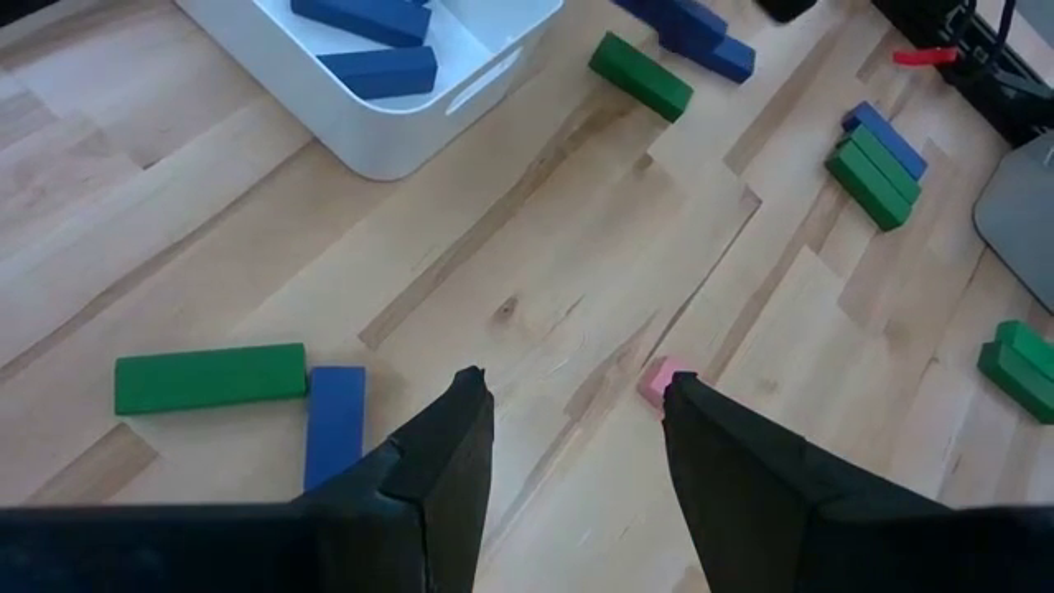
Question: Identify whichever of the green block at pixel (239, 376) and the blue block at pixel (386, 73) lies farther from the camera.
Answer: The blue block.

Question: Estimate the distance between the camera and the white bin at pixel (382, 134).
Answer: I'd say 0.24 meters.

